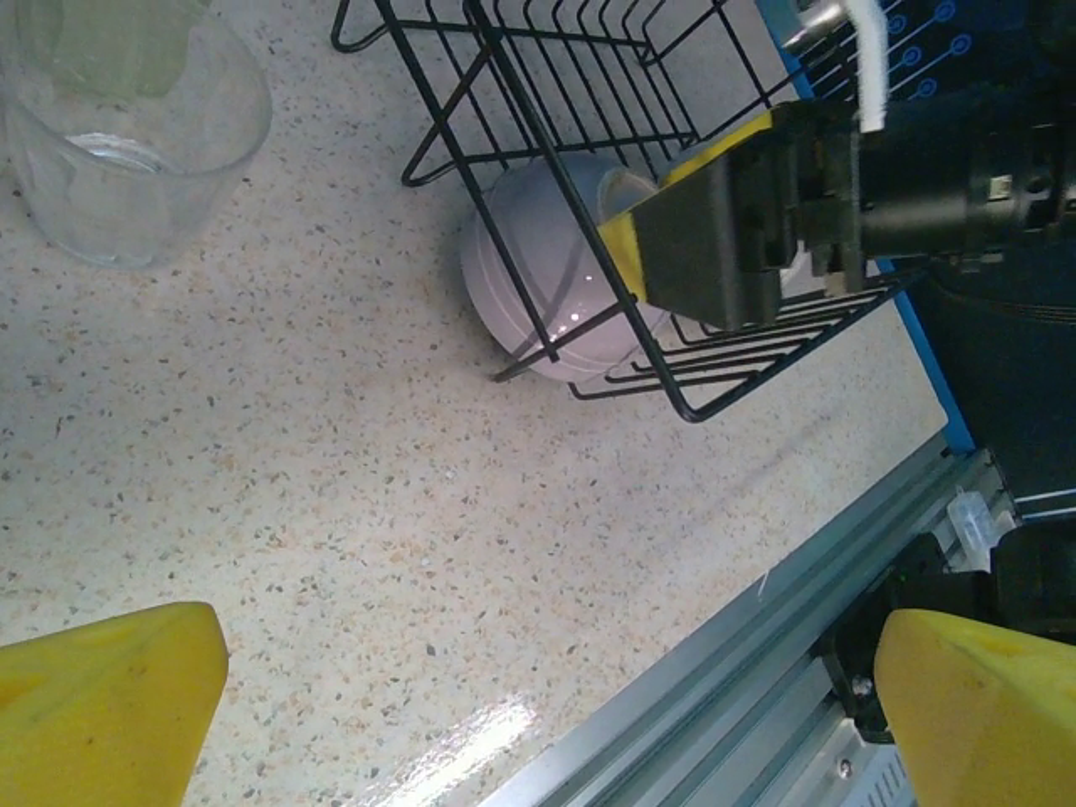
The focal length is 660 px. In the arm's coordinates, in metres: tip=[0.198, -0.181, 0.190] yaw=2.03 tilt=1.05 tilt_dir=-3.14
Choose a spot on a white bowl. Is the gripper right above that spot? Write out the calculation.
White bowl: at (559, 268)
Going straight down, the gripper lands at: (236, 668)
Offset right in the image ≈ 0.083 m
Offset up in the image ≈ 0.160 m
Image right, in the arm's axes = (cos(yaw), sin(yaw)) = (cos(2.03), sin(2.03)) = (-0.443, 0.896)
Image up, in the arm's axes = (-sin(yaw), cos(yaw)) = (-0.896, -0.443)
Move = offset right * image right + offset up * image up = 0.083 * (-0.443, 0.896) + 0.160 * (-0.896, -0.443) = (-0.180, 0.003) m
New position = tip + move = (0.198, -0.181) + (-0.180, 0.003) = (0.018, -0.178) m
Distance to move = sqrt((-0.180)^2 + 0.003^2) = 0.180 m
Lined up (within 0.02 m)? 0.180 >= 0.02, so no
